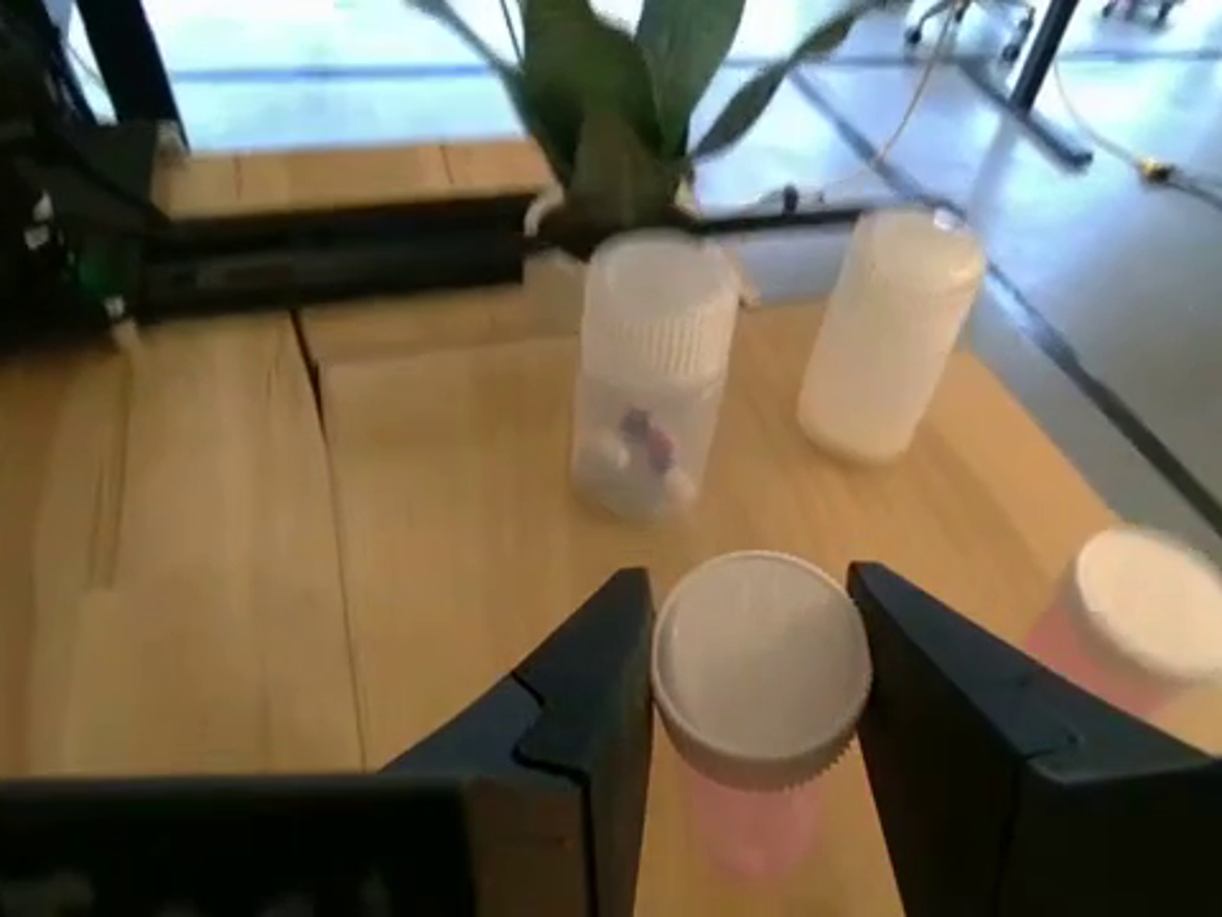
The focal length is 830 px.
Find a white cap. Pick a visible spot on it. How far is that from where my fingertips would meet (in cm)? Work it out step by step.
Where the fingertips would meet: pixel (755, 601), depth: about 10.9 cm
White cap: pixel (765, 673), depth: about 9.1 cm
Forward = object depth - fingertip depth = 9.1 - 10.9 = -1.8 cm
Right of the fingertips: about -0.1 cm
Down from the fingertips: about 0.5 cm
Straight-line distance = sqrt(forward^2 + right^2 + down^2) = sqrt((-1.8)^2 + (-0.1)^2 + 0.5^2) = 1.9 cm
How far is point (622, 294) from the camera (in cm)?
16.9
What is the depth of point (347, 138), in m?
2.380
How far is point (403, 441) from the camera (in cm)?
21.2
